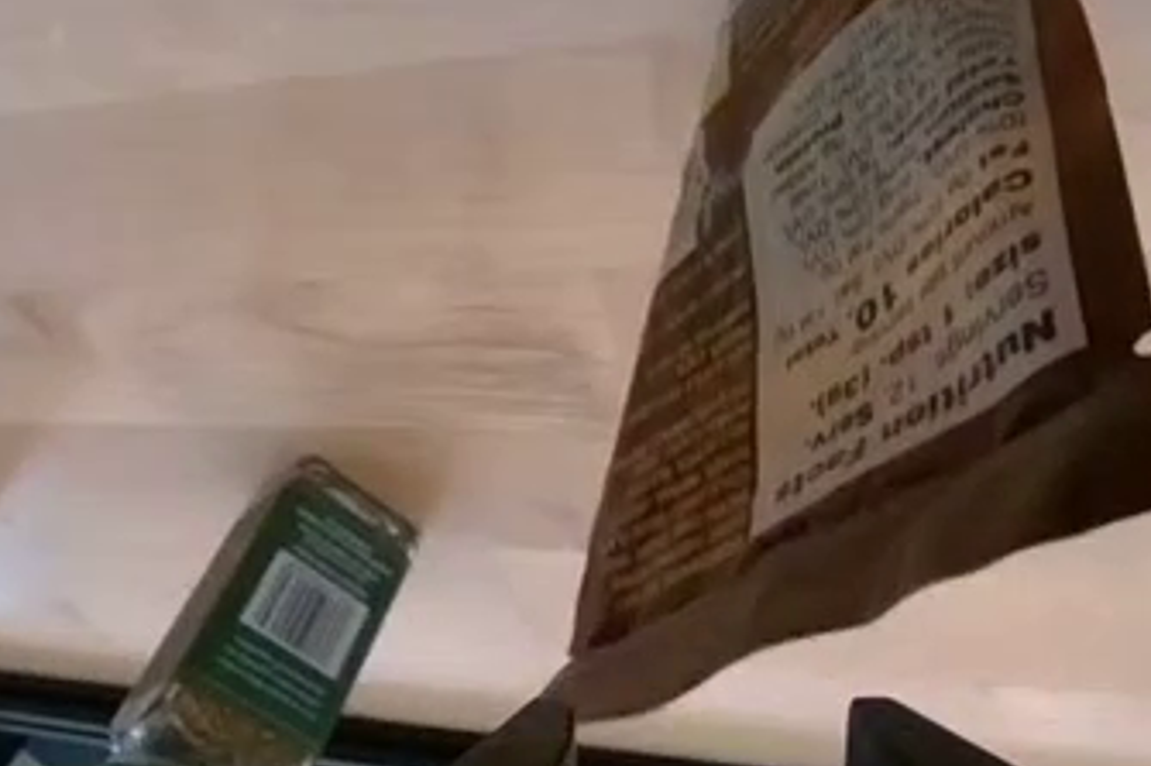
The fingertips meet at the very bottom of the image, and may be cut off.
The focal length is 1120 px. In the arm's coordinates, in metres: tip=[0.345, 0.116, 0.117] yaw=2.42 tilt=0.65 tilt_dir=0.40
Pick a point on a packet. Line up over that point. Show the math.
Packet: at (877, 269)
Going straight down, the gripper lands at: (924, 88)
Error right in the image ~ 0.003 m
Error up in the image ~ 0.027 m, ignoring height (the point only appears below the landing spot because of the viewpoint)
Image right, in the arm's axes = (cos(yaw), sin(yaw)) = (cos(2.42), sin(2.42)) = (-0.751, 0.661)
Image up, in the arm's axes = (-sin(yaw), cos(yaw)) = (-0.661, -0.751)
Move = error right * image right + error up * image up = 0.003 * (-0.751, 0.661) + 0.027 * (-0.661, -0.751) = (-0.020, -0.018) m
New position = tip + move = (0.345, 0.116) + (-0.020, -0.018) = (0.325, 0.098) m
Length of the move = sqrt((-0.020)**2 + (-0.018)**2) = 0.027 m
Lined up before the move (within 0.02 m)? 0.027 >= 0.02, so no
